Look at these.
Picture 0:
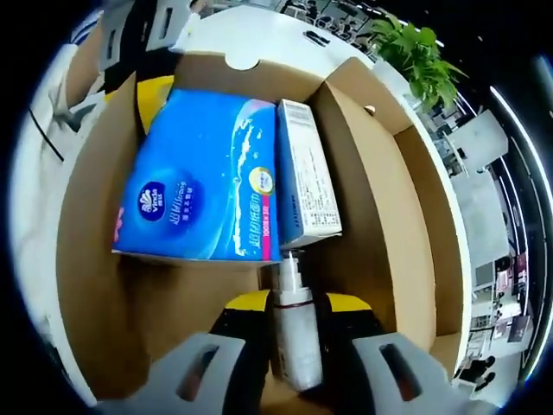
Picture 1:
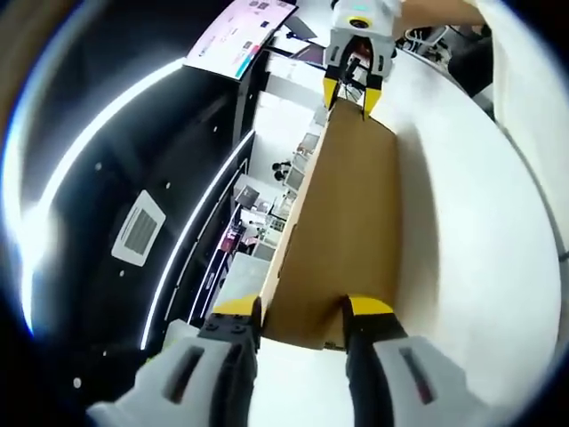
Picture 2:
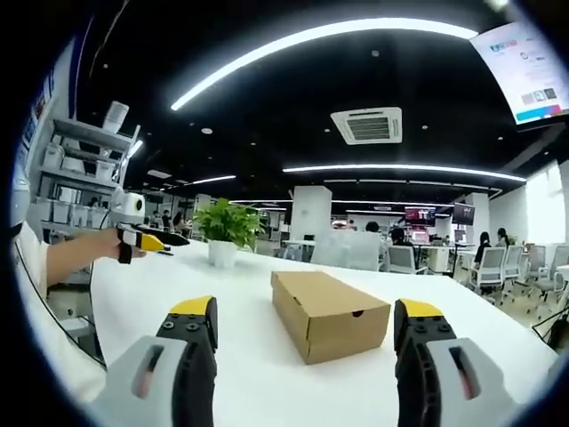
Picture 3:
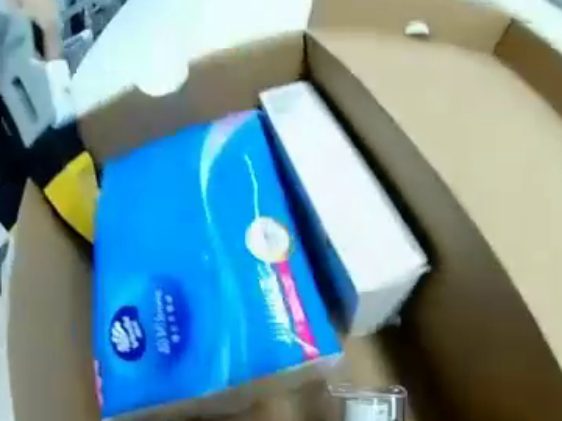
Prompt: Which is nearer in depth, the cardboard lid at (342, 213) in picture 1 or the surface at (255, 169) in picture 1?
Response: The cardboard lid at (342, 213) in picture 1.

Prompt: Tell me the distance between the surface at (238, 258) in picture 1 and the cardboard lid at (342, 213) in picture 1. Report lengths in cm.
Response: 119.6cm.

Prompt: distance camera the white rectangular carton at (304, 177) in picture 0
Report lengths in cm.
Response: 11.4cm.

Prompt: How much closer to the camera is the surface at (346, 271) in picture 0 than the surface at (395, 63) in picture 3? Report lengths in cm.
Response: 3.4cm.

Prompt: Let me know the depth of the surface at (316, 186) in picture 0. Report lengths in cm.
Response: 11.5cm.

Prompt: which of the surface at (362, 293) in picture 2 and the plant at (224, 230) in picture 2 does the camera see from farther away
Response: The plant at (224, 230) in picture 2.

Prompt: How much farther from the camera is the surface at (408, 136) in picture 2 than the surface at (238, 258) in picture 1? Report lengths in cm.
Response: 137.0cm.

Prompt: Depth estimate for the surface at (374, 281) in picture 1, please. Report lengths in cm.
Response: 13.1cm.

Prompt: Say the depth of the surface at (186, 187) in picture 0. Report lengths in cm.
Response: 8.3cm.

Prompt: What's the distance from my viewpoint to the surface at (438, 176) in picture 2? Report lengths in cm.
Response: 384.9cm.

